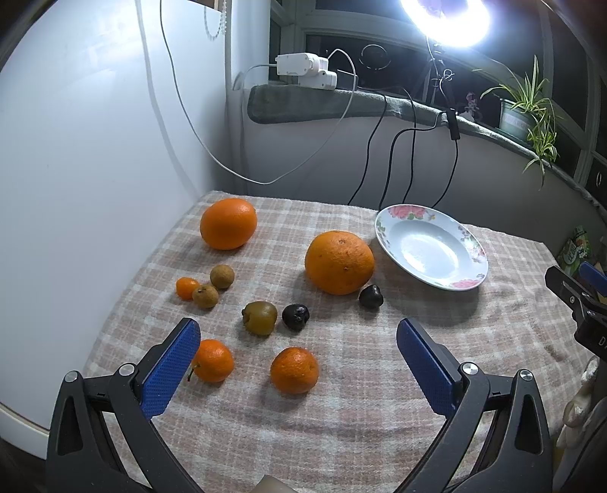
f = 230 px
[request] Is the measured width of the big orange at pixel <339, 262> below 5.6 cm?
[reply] Nope
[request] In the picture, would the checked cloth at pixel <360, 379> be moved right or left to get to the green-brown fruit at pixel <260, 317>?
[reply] Left
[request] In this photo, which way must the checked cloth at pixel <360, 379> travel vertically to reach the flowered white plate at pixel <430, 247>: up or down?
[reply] Up
